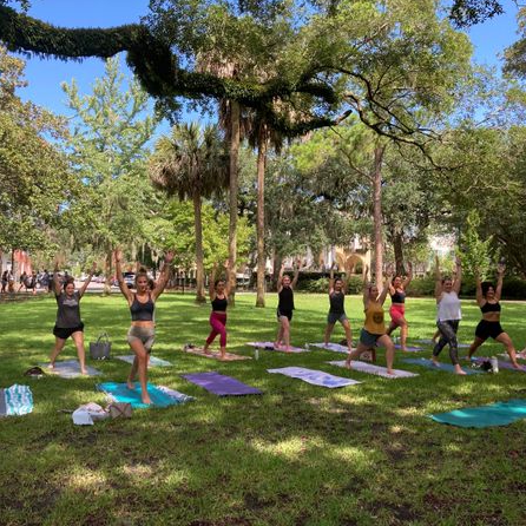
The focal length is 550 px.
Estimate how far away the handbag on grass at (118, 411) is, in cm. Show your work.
Edges: (107, 410), (132, 410)
Physical size ≈ 27.5 cm
Size in pixels = 132 - 107 = 25 px
Depth = focal length * physical size / size in pixels = 550 * 27.5 / 25 = 605.0 cm
